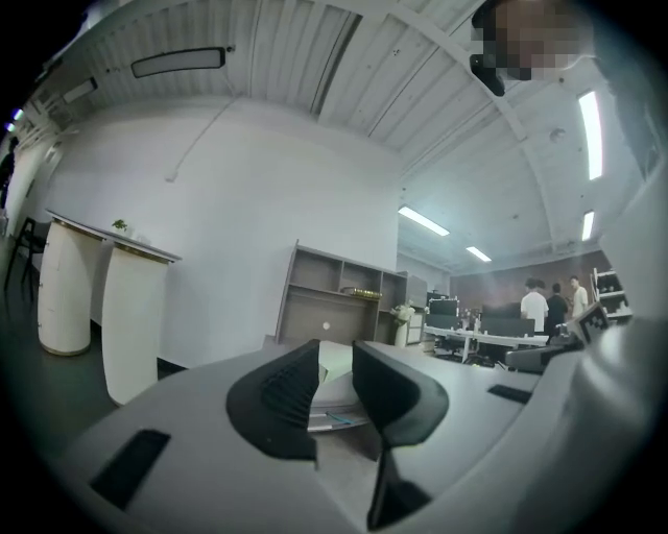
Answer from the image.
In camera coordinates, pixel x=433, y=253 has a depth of 433 centimeters.
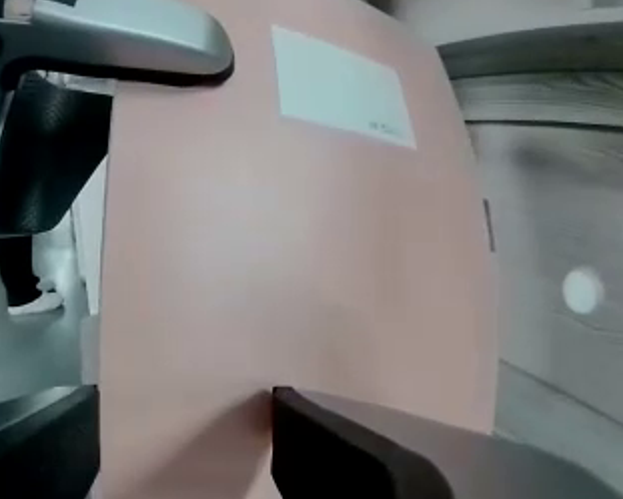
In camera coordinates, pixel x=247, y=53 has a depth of 11 centimeters.
